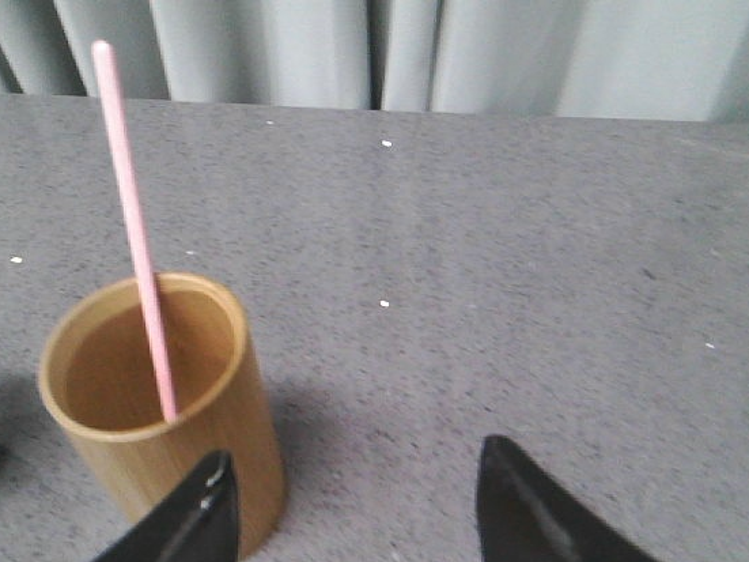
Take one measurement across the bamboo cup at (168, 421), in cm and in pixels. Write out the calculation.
True size: about 7.7 cm
Opposite edges: (75, 446), (266, 397)
Apparent size = sqrt((266 - 75)^2 + (446 - 397)^2) = 197 px
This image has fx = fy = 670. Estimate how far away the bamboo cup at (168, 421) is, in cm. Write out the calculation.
Depth = focal length * true size / apparent size = 670 * 7.7 / 197 = 26.2 cm
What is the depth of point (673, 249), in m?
0.471
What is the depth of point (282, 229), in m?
0.499
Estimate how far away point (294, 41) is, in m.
0.579
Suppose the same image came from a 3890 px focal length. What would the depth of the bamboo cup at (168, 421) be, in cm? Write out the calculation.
Depth = focal length * true size / apparent size = 3890 * 7.7 / 197 = 152.0 cm
